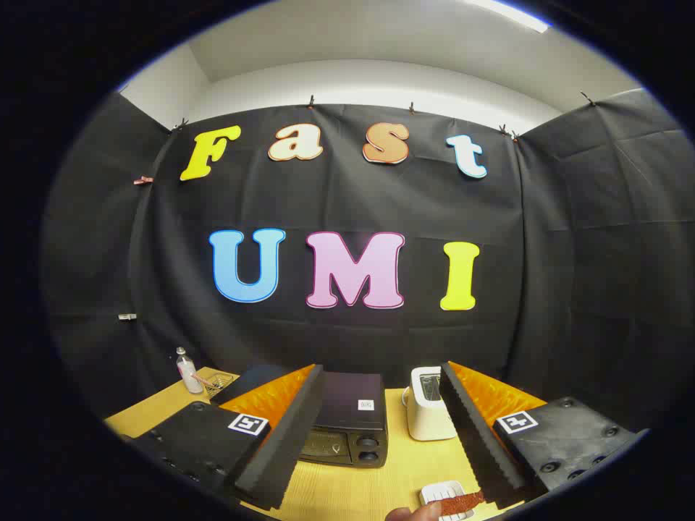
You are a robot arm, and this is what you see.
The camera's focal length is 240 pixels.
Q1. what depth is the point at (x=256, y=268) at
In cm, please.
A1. roughly 84.6 cm

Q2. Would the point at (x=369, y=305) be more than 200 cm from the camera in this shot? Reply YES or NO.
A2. NO

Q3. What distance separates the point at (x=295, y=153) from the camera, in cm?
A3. roughly 88.6 cm

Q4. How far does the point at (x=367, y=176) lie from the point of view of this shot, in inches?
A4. roughly 34.2 in

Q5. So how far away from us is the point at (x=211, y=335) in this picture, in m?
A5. roughly 0.813 m

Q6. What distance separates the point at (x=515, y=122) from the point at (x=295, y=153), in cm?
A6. roughly 124.5 cm

